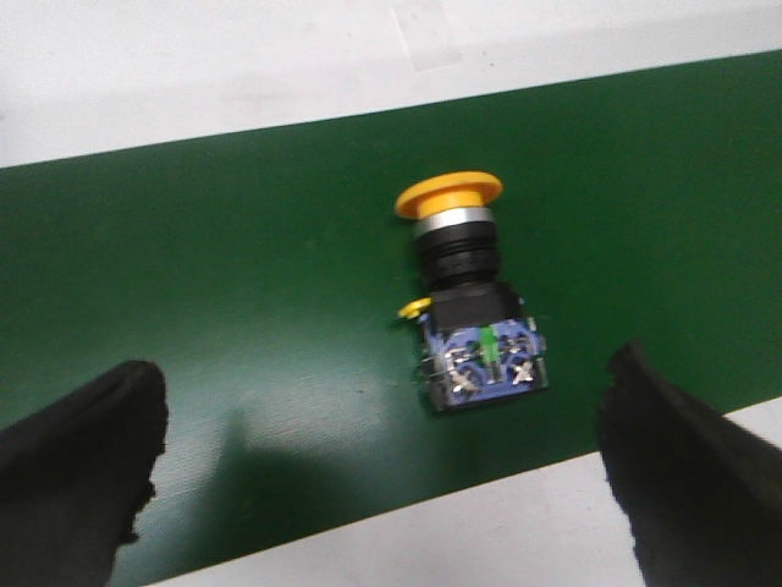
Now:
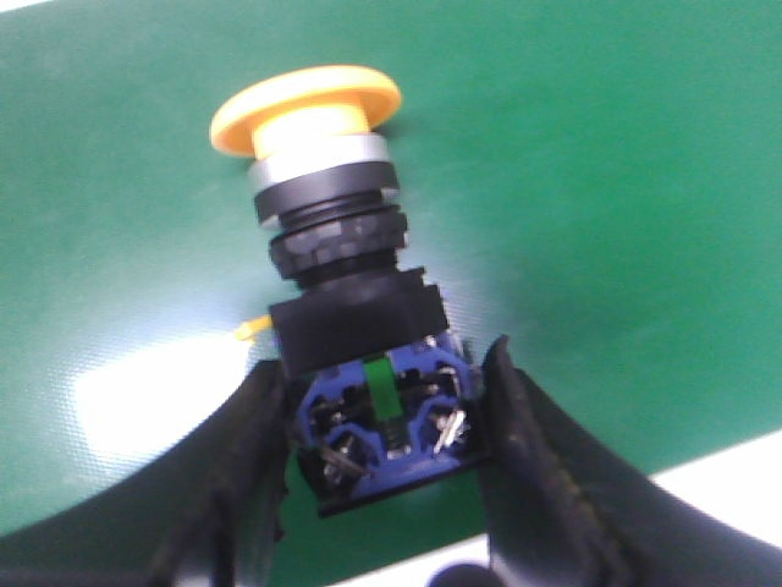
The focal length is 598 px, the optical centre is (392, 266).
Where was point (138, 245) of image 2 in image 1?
[224, 291]
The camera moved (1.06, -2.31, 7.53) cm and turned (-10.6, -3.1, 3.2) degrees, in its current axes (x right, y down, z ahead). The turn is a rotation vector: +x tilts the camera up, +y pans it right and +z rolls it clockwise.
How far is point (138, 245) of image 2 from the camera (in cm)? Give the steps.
Match in image 1: (224, 291)
Lens distortion: small
With the camera's turn undone = (224, 291) rotated by (10.6, 3.1, -3.2) degrees = (256, 189)
Disparity in x = 256 - 138 = 118 px
Pixels from centre = 256 - 392 = -136 px
Depth = (focal length * move right - pixels from centre * move ahead) / disparity = (598 * 1.06 - (-136) * 7.53) / 118 = (633.88 - (-1024.08)) / 118 = 1657.96 / 118 = 14.1 cm
